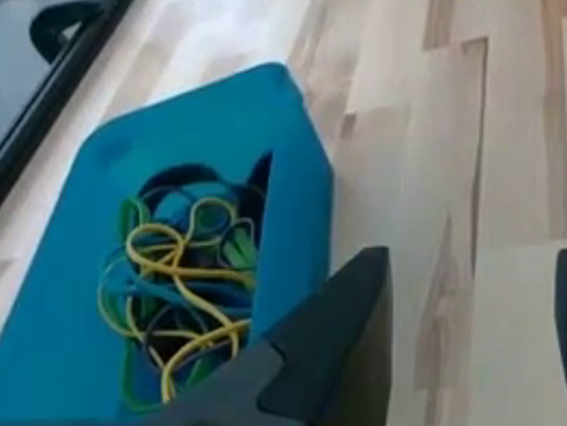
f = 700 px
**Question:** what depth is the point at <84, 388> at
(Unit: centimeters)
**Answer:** 34.1 cm

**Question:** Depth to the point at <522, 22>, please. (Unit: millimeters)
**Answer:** 384 mm

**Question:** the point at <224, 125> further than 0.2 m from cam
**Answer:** Yes

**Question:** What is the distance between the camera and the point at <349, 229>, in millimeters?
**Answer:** 353 mm

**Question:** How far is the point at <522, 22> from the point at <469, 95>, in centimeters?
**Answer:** 6.2 cm

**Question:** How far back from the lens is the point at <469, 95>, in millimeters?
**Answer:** 369 mm

